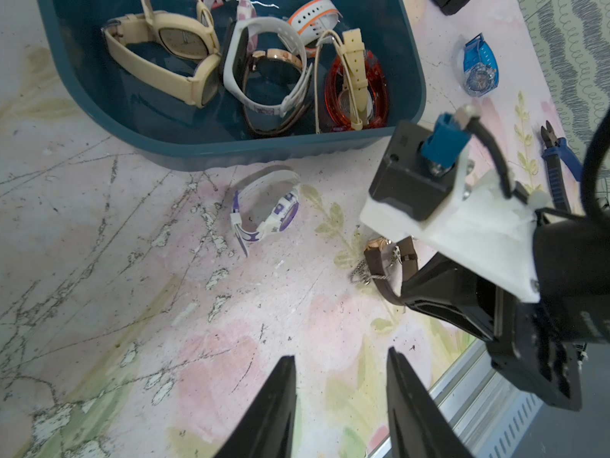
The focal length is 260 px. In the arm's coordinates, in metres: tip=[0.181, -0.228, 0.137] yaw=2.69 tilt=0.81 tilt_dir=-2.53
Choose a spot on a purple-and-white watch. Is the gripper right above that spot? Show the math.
Purple-and-white watch: pixel (282, 214)
Where the gripper would land: (269, 325)
Error right in the image ≈ -0.002 m
Error up in the image ≈ 0.077 m
Image right, in the arm's axes = (cos(yaw), sin(yaw)) = (cos(2.69), sin(2.69)) = (-0.900, 0.436)
Image up, in the arm's axes = (-sin(yaw), cos(yaw)) = (-0.436, -0.900)
Move = error right × image right + error up × image up = -0.002 × (-0.900, 0.436) + 0.077 × (-0.436, -0.900) = (-0.032, -0.070) m
Goal = tip + move = (0.181, -0.228) + (-0.032, -0.070) = (0.149, -0.298) m
Distance to move = √((-0.032)² + (-0.070)²) = 0.077 m
Lined up (within 0.02 m)? 0.077 ≥ 0.02, so no
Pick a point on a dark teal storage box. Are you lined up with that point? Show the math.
Dark teal storage box: pixel (121, 96)
Where the gripper would land: (269, 325)
Error right in the image ≈ -0.111 m
Error up in the image ≈ 0.147 m
Image right, in the arm's axes = (cos(yaw), sin(yaw)) = (cos(2.69), sin(2.69)) = (-0.900, 0.436)
Image up, in the arm's axes = (-sin(yaw), cos(yaw)) = (-0.436, -0.900)
Move = error right × image right + error up × image up = -0.111 × (-0.900, 0.436) + 0.147 × (-0.436, -0.900) = (0.036, -0.181) m
Goal = tip + move = (0.181, -0.228) + (0.036, -0.181) = (0.217, -0.409) m
Distance to move = √(0.036² + (-0.181)²) = 0.185 m
Lined up (within 0.02 m)? 0.185 ≥ 0.02, so no
